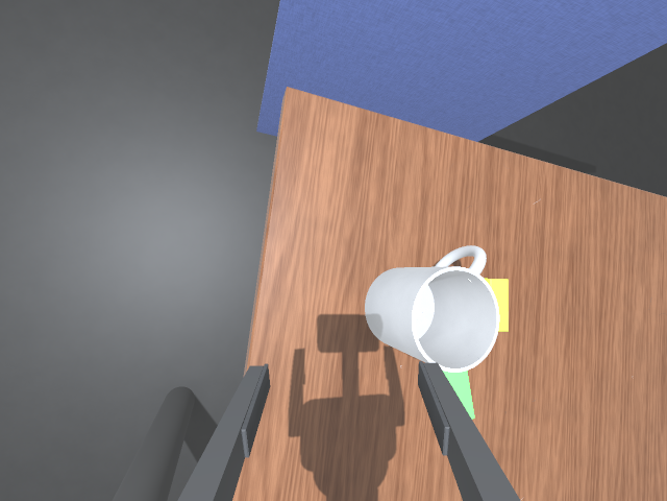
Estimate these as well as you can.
[request] Give the vertical distance between the gripper's pointing direction and the point at <383, 183> in the hand-mounted camera view.
[1] down by 73 mm [2] up by 73 mm
[reply] 2
[request] Along the direction of approach, how far does the mug at pixel <442, 311> lie ahead of the tips?
[1] 171 mm [2] 64 mm [3] 105 mm
[reply] 1
[request] Determine the lateral and vertical displacement of the end effector required to align it with the point at <412, 194> in the gripper frame.
[1] right by 77 mm / up by 60 mm [2] left by 77 mm / down by 60 mm [3] right by 77 mm / down by 60 mm [4] left by 77 mm / up by 60 mm
[reply] 1
[request] Tell me the sideways distance I'd have to cover to line up with the point at <353, 327>.
[reply] right by 13 mm
[request] Teleop check — nudging the hand 100 mm forward, would it still be short of the point at <412, 194>?
[1] Yes [2] No
[reply] 1
[request] If I'm looking through this camera, how far away is the point at <383, 183>?
[1] 3033 mm [2] 1463 mm [3] 705 mm [4] 340 mm
[reply] 4
